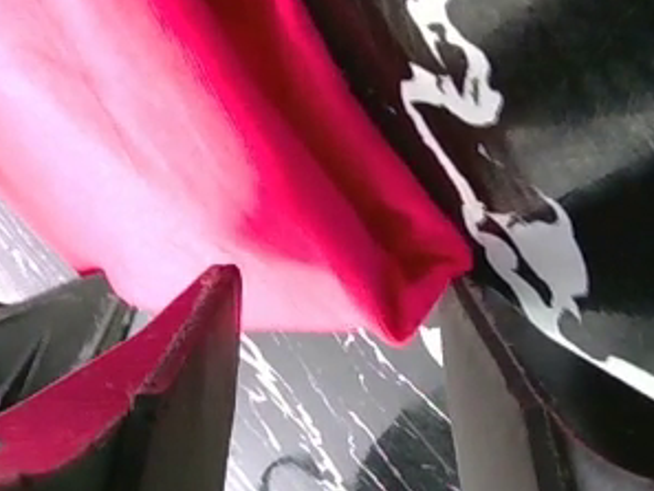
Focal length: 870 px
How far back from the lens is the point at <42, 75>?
Looks like 16.9 centimetres.
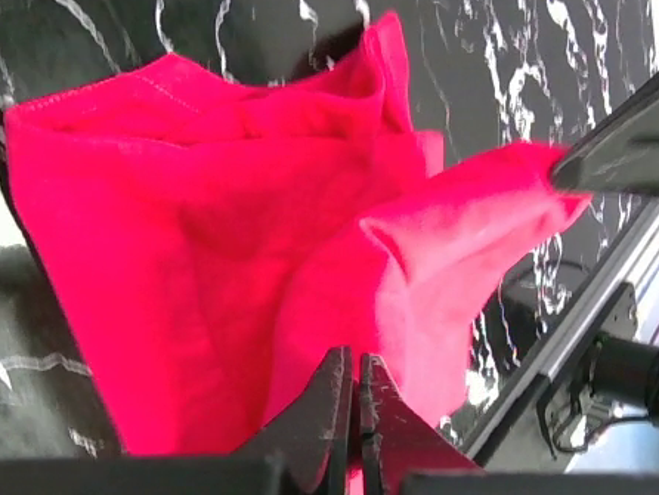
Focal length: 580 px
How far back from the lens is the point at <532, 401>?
Looks like 48.8 centimetres.
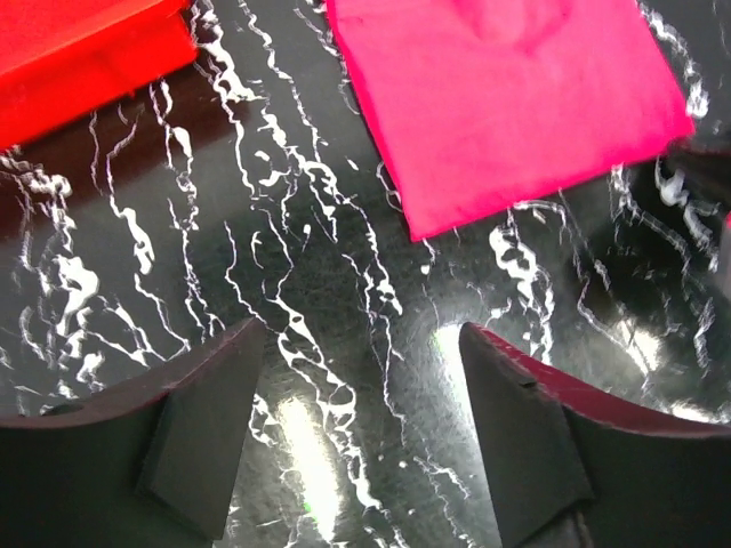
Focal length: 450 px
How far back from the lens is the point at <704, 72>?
Looks like 33.5 centimetres.
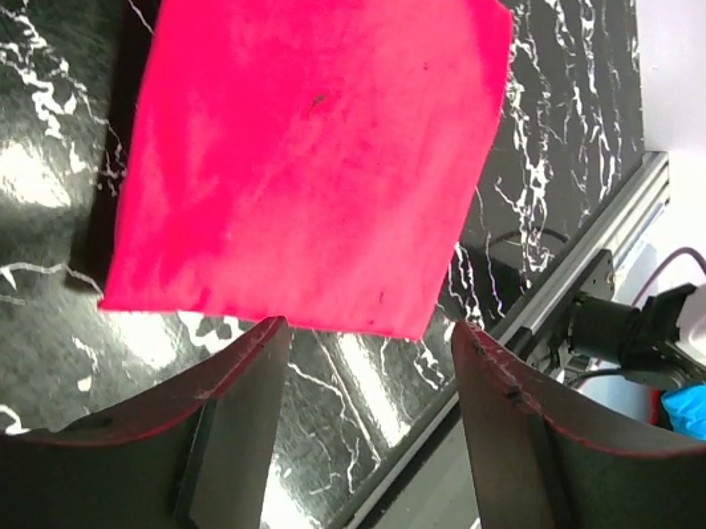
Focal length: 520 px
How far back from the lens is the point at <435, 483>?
Looks like 43.6 centimetres.
